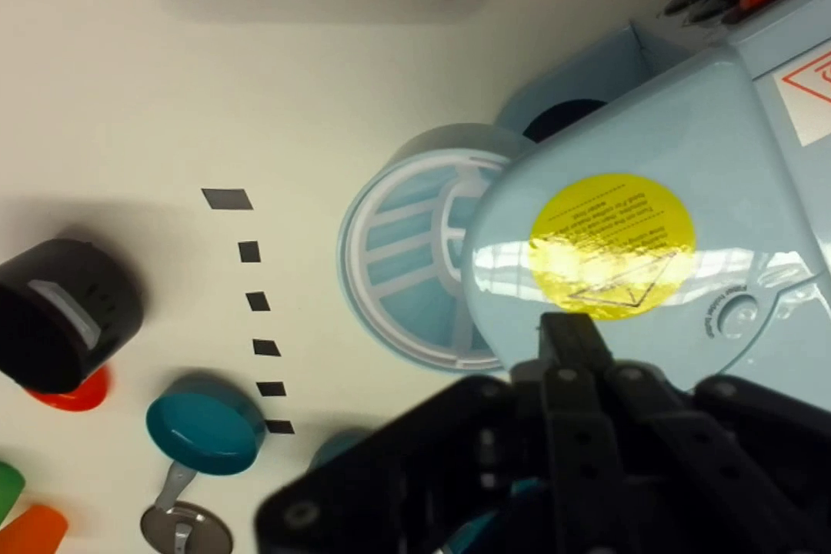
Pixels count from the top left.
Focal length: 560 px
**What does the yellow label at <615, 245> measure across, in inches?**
2.5 inches wide.

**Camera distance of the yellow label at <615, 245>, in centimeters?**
I'd say 22.3 centimeters.

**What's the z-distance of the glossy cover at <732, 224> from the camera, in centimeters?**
21.4 centimeters from the camera.

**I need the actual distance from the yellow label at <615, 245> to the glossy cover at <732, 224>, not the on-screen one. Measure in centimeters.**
Around 4.4 centimeters, point to point.

